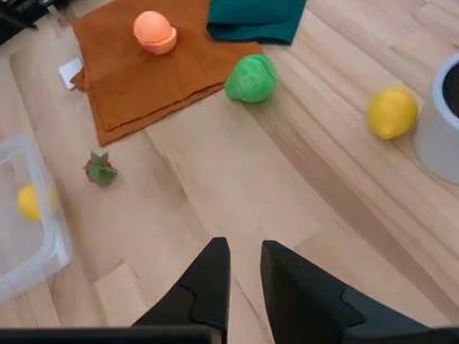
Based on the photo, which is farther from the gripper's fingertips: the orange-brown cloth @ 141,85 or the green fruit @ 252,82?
orange-brown cloth

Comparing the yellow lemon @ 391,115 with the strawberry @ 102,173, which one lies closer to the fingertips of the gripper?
yellow lemon

